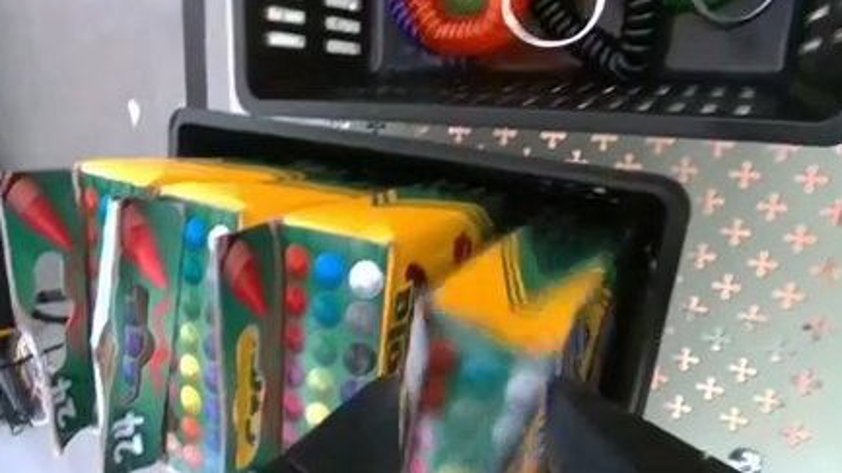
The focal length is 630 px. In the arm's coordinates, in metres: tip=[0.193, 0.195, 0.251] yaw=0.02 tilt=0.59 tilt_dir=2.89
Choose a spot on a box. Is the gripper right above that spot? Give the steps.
Box: pixel (35, 195)
Going straight down, the gripper lands at: (477, 411)
Gap right in the picture ≈ -0.108 m
Gap up in the picture ≈ 0.036 m
Picture right, in the arm's axes = (cos(yaw), sin(yaw)) = (cos(0.02), sin(0.02)) = (1.000, 0.020)
Picture up, in the arm's axes = (-sin(yaw), cos(yaw)) = (-0.020, 1.000)
Move = gap right × picture right + gap up × picture up = -0.108 × (1.000, 0.020) + 0.036 × (-0.020, 1.000) = (-0.109, 0.034) m
Target = tip + move = (0.193, 0.195) + (-0.109, 0.034) = (0.084, 0.229) m
Length of the move = √((-0.109)² + 0.034²) = 0.114 m
Lined up (within 0.02 m)? 0.114 ≥ 0.02, so no
